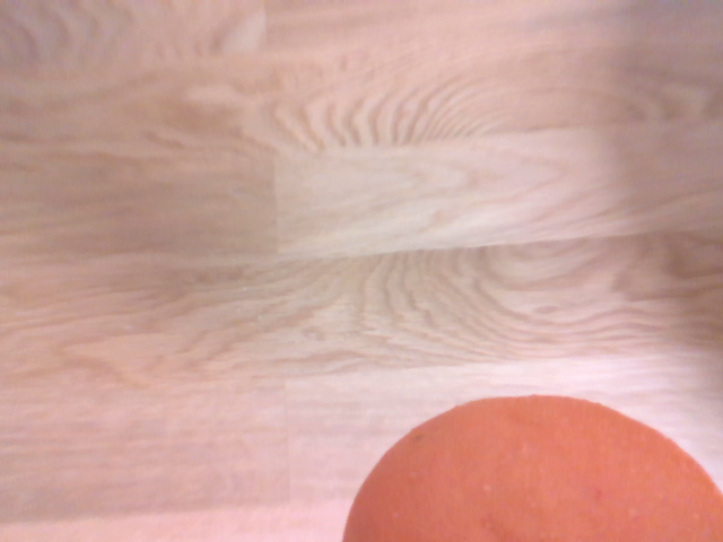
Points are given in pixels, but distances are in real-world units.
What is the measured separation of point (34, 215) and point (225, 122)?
0.319 ft

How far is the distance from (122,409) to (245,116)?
14.4 centimetres

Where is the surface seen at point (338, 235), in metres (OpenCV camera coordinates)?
(-0.010, -0.017, 0.313)

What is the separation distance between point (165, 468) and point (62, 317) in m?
0.08

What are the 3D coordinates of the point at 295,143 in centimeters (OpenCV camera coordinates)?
(-3.1, -6.1, 32.1)

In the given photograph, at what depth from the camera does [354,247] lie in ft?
1.02

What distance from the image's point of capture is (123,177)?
1.050ft

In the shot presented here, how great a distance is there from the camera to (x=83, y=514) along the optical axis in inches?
11.63

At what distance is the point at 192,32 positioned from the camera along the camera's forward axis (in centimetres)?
33.0

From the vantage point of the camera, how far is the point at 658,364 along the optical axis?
29.9 cm

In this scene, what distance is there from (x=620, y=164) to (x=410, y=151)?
0.314 ft

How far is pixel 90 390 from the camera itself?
0.999 feet

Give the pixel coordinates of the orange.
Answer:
[537, 473]

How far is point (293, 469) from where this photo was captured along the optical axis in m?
0.30

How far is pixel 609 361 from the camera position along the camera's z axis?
0.30 m
